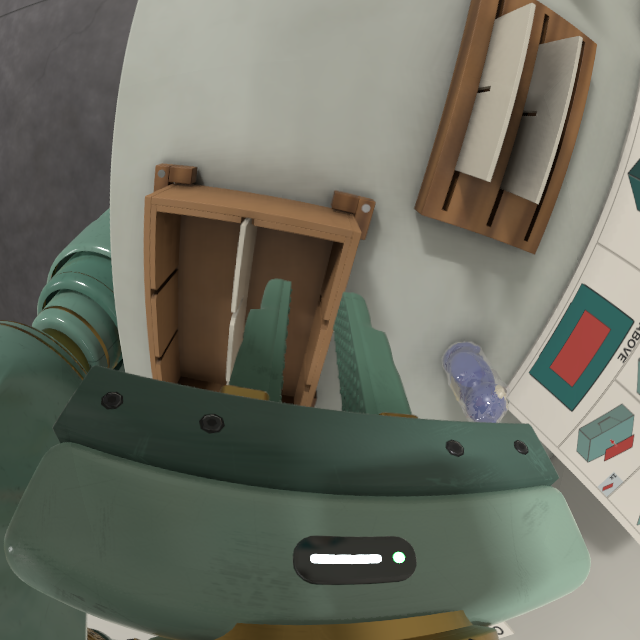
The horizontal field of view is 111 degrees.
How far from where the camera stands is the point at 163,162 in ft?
0.692

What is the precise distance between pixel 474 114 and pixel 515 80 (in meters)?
0.048

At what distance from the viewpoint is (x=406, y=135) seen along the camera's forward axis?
0.679ft

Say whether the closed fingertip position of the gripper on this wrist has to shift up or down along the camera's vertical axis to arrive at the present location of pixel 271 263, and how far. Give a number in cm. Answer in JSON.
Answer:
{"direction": "up", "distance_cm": 3.7}

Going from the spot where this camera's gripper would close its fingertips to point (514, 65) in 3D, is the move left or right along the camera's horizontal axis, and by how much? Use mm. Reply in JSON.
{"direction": "right", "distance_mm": 116}

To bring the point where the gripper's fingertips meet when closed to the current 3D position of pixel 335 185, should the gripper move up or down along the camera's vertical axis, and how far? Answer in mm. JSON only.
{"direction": "up", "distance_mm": 91}

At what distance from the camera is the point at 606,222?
8.76 inches

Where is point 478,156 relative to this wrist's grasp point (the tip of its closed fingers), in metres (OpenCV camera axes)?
(0.101, -0.094, 0.019)

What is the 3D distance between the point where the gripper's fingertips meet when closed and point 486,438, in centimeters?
10.1

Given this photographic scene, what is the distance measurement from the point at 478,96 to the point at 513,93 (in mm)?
44

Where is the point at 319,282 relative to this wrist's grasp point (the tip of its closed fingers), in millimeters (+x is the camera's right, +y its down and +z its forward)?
(3, -23, 111)

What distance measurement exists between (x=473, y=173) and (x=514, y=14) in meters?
0.120

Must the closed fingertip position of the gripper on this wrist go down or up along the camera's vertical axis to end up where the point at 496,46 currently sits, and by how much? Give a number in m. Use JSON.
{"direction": "up", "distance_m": 0.173}

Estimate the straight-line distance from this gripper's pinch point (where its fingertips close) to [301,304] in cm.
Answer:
12.1

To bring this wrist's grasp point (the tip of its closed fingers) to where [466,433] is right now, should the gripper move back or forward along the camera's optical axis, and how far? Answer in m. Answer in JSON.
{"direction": "back", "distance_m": 0.084}

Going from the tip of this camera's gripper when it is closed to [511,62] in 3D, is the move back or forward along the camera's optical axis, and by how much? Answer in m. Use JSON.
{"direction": "back", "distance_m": 0.022}

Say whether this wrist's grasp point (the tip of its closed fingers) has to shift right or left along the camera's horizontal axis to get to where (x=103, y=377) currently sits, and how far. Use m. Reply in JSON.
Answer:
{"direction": "left", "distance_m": 0.042}

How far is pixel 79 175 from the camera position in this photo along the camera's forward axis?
0.886 metres

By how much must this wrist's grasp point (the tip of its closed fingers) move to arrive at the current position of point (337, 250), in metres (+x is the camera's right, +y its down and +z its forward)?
(0.015, -0.039, 0.065)

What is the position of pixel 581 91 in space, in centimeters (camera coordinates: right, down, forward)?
(20.6, -18.0, 15.8)
